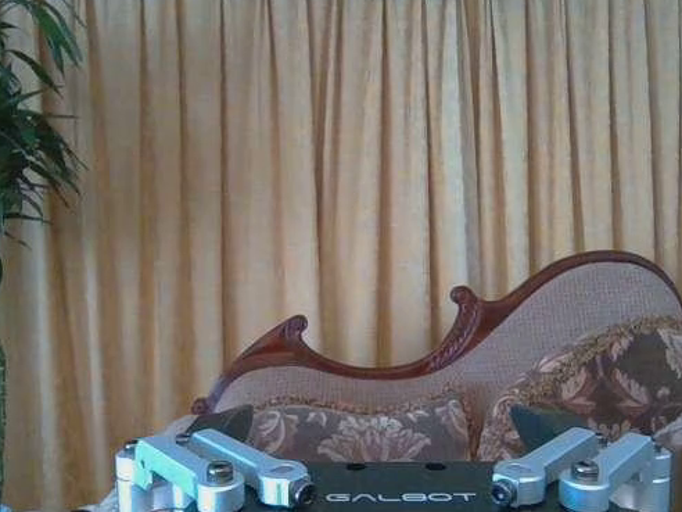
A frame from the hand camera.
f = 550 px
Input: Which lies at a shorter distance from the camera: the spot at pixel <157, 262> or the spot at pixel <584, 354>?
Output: The spot at pixel <584, 354> is closer.
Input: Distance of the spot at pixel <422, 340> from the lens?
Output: The spot at pixel <422, 340> sits about 7.7 feet away.
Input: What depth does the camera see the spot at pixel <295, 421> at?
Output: 4.9 feet.
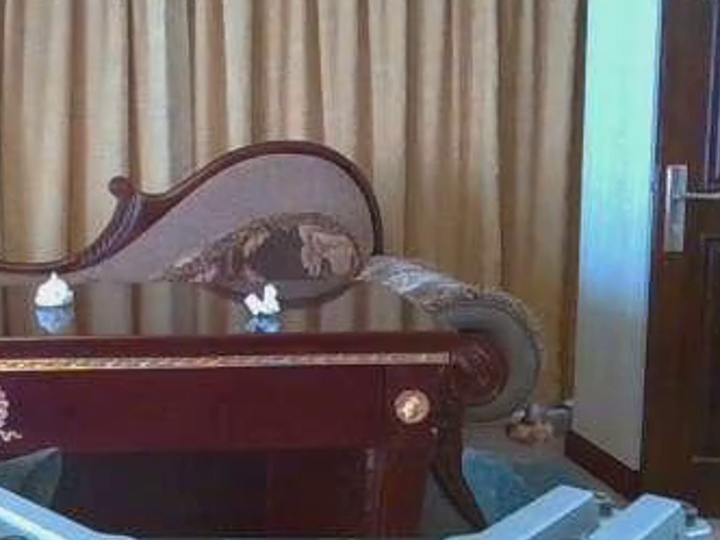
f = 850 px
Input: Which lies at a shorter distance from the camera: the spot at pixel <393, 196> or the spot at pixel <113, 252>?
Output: The spot at pixel <113, 252> is closer.
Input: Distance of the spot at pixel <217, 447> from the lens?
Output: The spot at pixel <217, 447> sits about 3.5 feet away.
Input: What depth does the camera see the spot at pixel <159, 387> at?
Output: 3.4 feet.
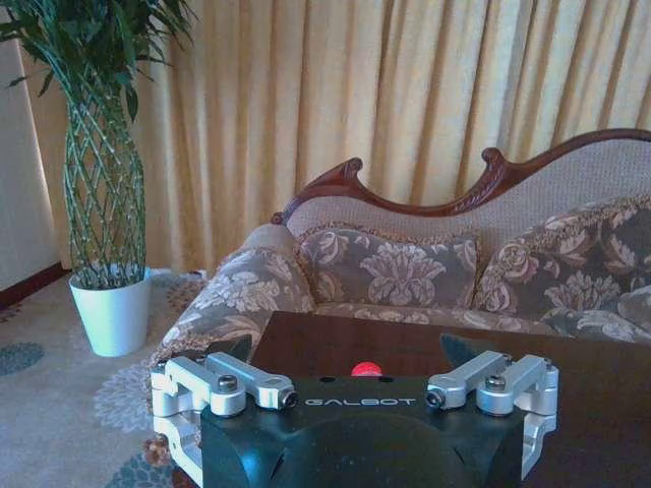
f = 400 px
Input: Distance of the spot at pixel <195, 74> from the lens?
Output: The spot at pixel <195, 74> sits about 6.9 feet away.
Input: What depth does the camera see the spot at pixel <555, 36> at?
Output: 6.4 feet.
